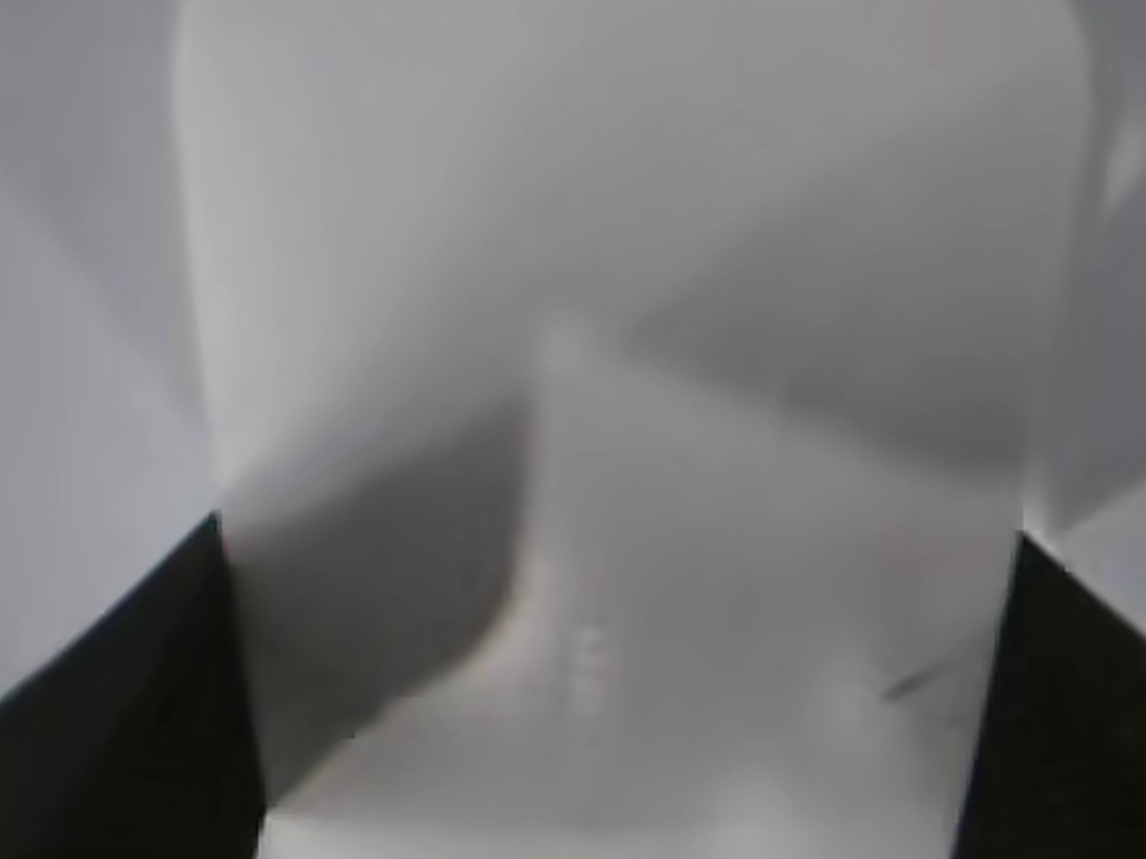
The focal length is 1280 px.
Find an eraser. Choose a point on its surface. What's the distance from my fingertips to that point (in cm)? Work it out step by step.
Where the fingertips would meet: pixel (599, 584), depth ≈ 12.1 cm
Eraser: pixel (635, 259), depth ≈ 9.0 cm
Forward = object depth - fingertip depth = 9.0 - 12.1 = -3.1 cm
Right of the fingertips ≈ 0.3 cm
Down from the fingertips ≈ -2.9 cm
Straight-line distance = √(forward² + right² + down²) = √((-3.1)² + 0.3² + (-2.9)²) = 4.3 cm
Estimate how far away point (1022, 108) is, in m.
0.084
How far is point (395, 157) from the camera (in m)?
0.089
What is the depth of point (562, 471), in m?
0.097
